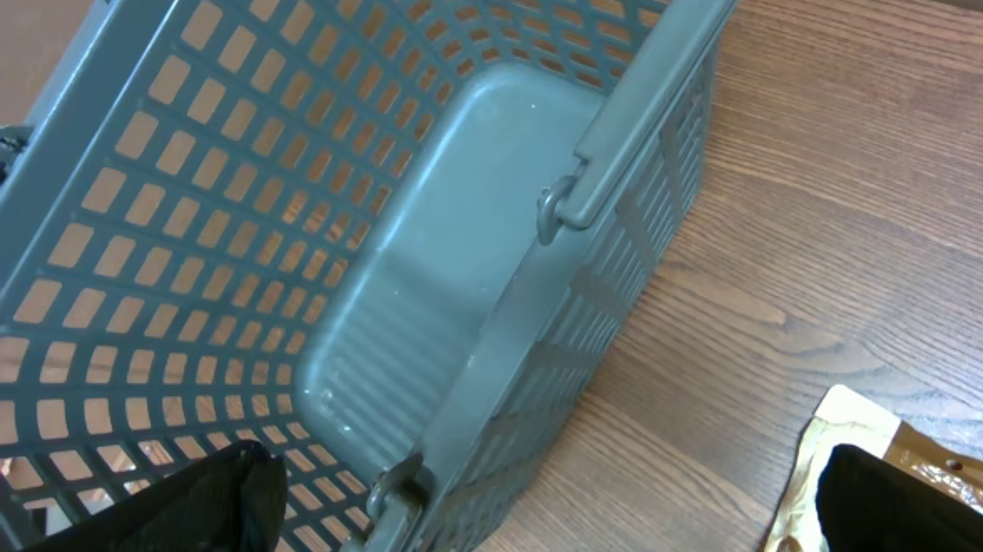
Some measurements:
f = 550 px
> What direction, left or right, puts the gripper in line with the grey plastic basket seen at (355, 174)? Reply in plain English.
To line up with the grey plastic basket seen at (355, 174), the gripper must shift left.
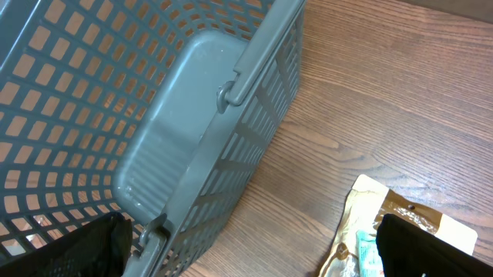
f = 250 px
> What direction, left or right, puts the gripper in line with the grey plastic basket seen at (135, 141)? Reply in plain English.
To line up with the grey plastic basket seen at (135, 141), the gripper must shift left.
